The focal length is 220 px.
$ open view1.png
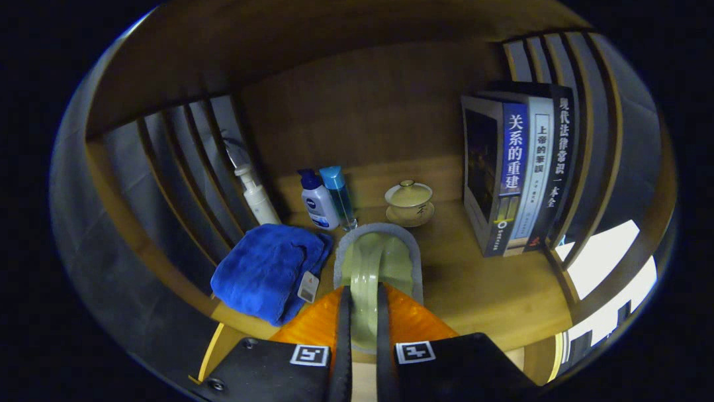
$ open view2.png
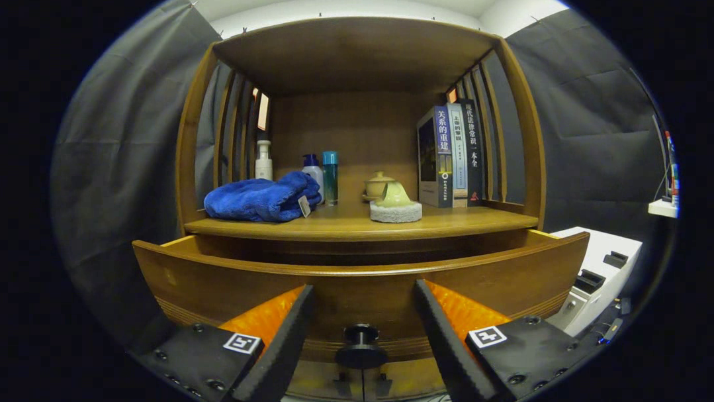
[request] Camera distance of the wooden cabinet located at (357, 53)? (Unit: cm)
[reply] 36.7
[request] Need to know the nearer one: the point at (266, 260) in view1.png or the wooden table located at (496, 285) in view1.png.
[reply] wooden table located at (496, 285) in view1.png
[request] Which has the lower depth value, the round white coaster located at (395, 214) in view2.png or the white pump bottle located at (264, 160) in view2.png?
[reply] round white coaster
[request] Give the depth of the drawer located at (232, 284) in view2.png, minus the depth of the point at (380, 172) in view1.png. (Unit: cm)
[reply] -29.5
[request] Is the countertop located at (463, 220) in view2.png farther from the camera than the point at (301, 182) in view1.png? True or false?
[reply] False
